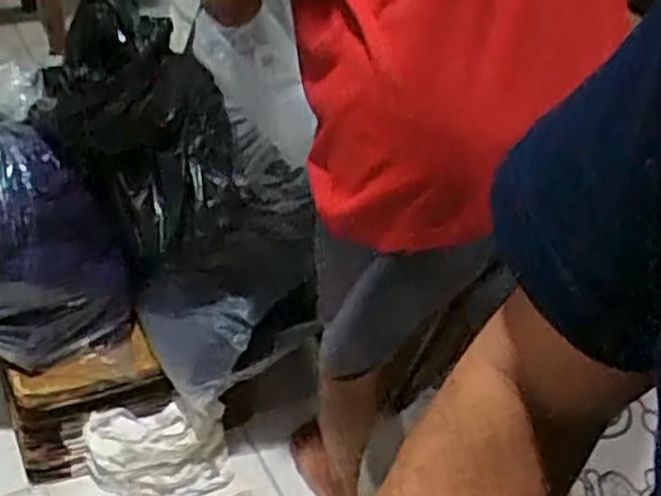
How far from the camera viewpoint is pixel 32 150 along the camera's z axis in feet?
4.083

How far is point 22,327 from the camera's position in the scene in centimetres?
133.6

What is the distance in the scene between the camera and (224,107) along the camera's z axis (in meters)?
1.333

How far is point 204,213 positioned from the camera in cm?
133.4

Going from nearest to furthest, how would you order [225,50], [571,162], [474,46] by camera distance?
[571,162], [474,46], [225,50]

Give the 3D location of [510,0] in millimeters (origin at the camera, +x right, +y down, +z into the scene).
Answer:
(171, -238, 827)

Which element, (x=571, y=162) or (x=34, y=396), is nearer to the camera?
(x=571, y=162)

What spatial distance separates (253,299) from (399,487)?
972 millimetres

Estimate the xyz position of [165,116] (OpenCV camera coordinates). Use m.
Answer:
(-0.260, -0.208, 1.290)

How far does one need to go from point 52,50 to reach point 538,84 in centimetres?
222.9

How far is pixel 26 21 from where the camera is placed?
2529mm

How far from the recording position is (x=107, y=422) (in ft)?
4.698

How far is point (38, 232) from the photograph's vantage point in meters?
1.260

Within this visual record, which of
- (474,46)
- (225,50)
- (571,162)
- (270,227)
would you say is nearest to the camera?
(571,162)

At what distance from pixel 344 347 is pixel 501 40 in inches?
17.09

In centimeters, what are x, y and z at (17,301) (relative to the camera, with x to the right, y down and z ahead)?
(-50.9, 8.6, 129.5)

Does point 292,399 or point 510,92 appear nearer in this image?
point 510,92

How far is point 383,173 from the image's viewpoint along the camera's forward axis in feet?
2.955

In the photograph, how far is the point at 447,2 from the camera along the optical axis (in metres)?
0.820

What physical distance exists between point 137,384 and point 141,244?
11.07 inches

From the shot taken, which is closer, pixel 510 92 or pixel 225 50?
pixel 510 92

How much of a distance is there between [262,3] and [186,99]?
0.208m

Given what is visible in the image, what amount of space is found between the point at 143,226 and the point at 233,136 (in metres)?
0.213
